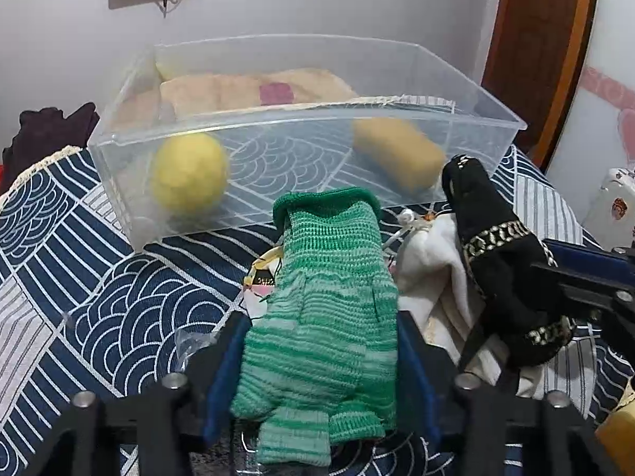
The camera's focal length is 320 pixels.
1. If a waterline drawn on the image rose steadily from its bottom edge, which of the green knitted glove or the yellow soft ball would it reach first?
the green knitted glove
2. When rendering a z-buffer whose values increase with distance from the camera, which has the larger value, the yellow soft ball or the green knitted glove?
the yellow soft ball
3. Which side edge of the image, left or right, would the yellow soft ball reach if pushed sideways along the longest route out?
right
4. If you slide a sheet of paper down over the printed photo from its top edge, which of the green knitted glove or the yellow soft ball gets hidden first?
the yellow soft ball
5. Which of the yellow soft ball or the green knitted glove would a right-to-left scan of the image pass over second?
the yellow soft ball
